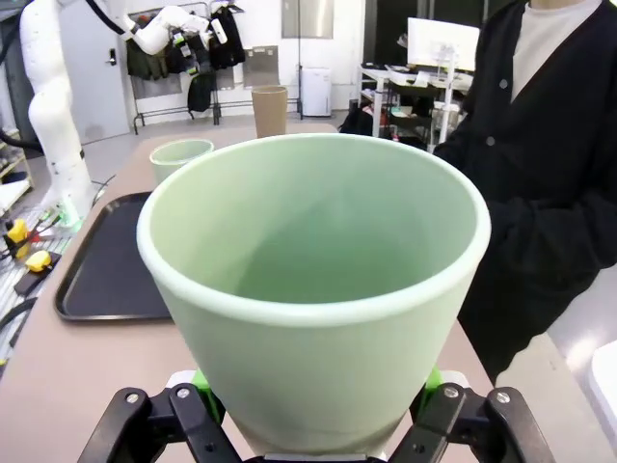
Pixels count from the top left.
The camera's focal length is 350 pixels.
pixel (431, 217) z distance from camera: 3.9 inches.
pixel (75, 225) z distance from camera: 32.0 inches.
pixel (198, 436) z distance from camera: 3.1 inches.
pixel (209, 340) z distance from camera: 2.5 inches.
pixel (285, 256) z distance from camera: 5.2 inches.
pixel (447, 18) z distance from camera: 142.5 inches.
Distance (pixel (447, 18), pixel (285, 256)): 192.5 inches.
